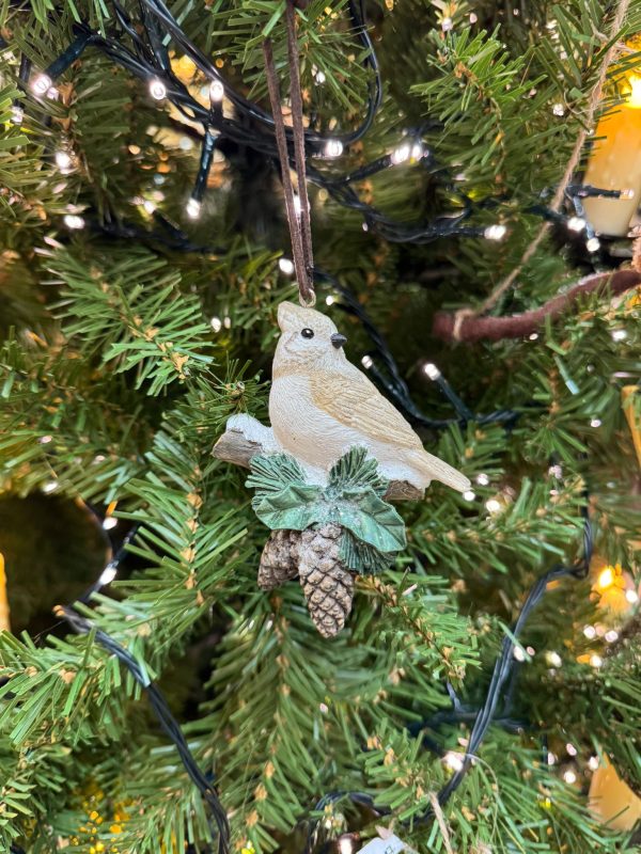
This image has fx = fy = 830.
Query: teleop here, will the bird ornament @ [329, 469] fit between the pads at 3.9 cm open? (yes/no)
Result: No
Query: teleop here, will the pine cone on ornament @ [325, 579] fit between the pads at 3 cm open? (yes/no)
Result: Yes
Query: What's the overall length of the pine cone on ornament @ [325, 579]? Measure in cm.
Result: 3.2 cm
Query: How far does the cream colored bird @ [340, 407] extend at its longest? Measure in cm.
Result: 7.5 cm
